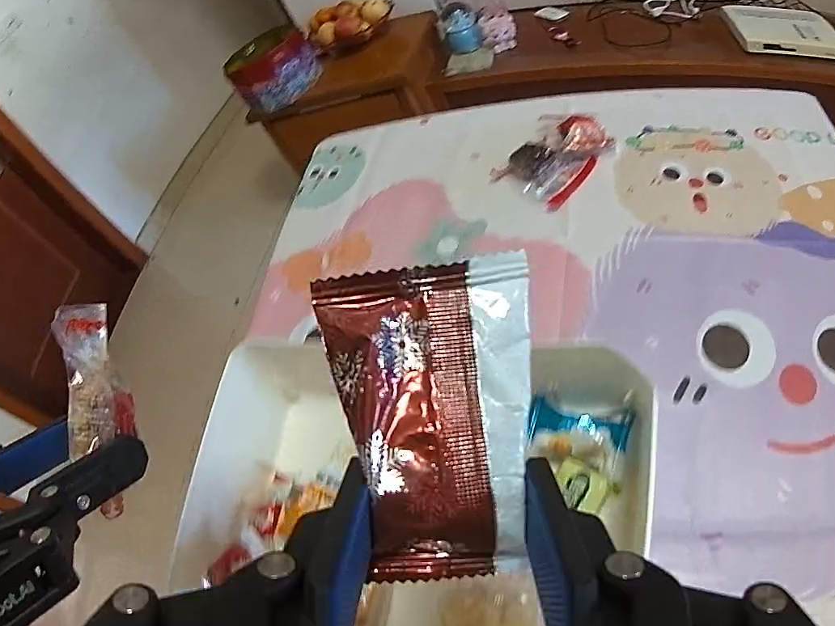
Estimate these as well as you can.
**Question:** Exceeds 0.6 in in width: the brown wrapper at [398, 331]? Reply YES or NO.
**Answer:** YES.

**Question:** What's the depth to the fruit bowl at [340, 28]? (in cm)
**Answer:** 110.6

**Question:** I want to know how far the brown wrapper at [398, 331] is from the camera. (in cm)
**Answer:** 11.0

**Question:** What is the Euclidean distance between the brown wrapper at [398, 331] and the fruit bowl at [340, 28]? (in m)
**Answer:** 1.330

